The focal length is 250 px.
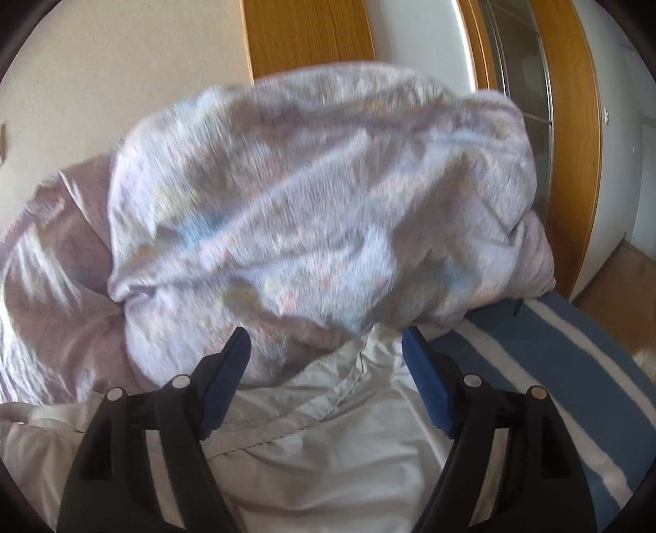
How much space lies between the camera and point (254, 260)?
17.7cm

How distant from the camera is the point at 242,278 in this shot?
0.616 feet

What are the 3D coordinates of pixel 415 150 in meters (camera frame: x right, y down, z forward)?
(0.084, -0.109, 0.208)

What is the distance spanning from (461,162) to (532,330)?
0.235m

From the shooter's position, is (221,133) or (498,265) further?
(498,265)

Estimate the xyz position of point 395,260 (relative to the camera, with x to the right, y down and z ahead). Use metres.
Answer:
(0.048, -0.004, 0.174)

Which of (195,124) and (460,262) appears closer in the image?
(195,124)

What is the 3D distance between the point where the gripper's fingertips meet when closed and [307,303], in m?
0.060

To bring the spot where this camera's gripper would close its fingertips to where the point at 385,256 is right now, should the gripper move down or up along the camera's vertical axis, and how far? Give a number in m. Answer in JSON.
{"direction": "up", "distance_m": 0.043}

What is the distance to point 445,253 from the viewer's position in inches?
8.41

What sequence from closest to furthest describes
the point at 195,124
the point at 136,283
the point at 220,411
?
1. the point at 220,411
2. the point at 195,124
3. the point at 136,283

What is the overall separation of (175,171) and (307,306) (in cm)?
14.6

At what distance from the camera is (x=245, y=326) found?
178 millimetres

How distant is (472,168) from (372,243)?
0.153m

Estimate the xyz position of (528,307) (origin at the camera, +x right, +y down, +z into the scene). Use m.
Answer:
(0.293, 0.060, 0.275)

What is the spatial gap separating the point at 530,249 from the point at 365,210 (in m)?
0.256

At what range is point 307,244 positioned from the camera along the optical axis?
0.573 ft

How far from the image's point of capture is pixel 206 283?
0.607ft

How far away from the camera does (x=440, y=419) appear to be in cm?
6.5

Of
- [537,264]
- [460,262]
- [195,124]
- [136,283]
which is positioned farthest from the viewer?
[537,264]

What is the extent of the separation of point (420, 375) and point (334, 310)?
4.14 inches

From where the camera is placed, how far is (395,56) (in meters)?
0.254

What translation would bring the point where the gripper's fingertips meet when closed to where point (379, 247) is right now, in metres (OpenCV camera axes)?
(0.035, -0.049, 0.041)

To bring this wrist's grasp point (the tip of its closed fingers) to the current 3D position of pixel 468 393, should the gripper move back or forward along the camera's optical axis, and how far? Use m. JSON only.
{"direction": "back", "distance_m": 0.066}

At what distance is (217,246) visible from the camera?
0.175m

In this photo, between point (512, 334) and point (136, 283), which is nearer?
point (136, 283)

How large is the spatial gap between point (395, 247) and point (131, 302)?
0.828ft
